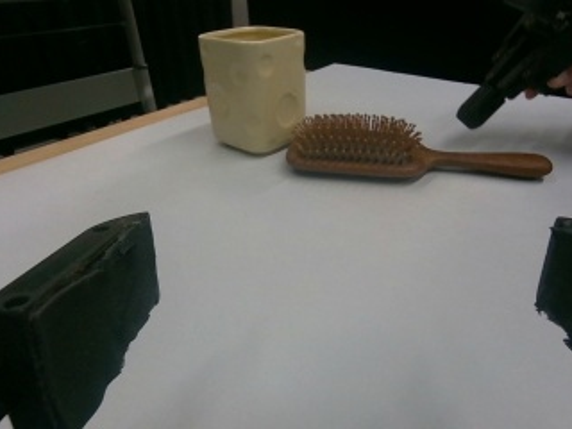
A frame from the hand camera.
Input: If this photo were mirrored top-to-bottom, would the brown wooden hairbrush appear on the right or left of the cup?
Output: Right.
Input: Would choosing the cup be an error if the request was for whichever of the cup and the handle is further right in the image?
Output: Yes.
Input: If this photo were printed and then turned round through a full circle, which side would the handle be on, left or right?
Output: Right.
